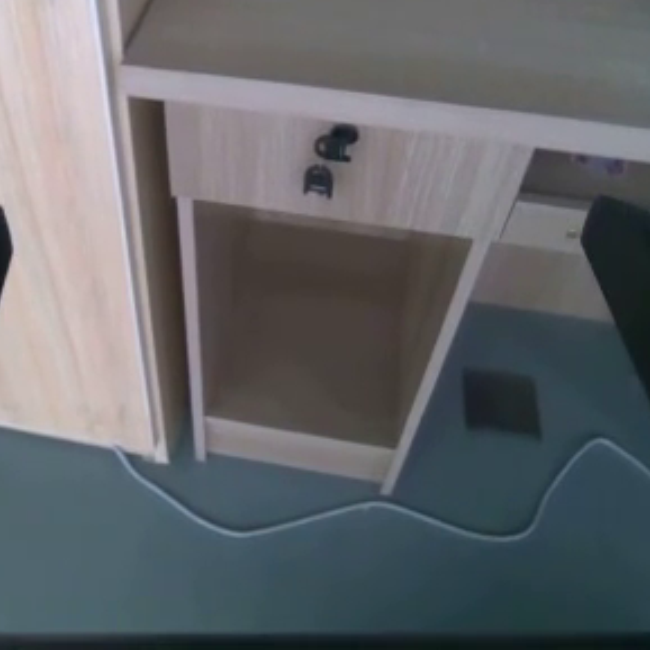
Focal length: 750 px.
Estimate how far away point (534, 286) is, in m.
1.201
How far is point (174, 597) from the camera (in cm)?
95.1
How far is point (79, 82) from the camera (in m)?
0.575
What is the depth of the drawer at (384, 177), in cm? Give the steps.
Actual size: about 28.3 cm
Opposite edges: (168, 149), (514, 194)
Size in pixels = sqrt((514 - 168)^2 + (194 - 149)^2) = 349 px
Depth = focal length * actual size / size in pixels = 750 * 28.3 / 349 = 60.8 cm
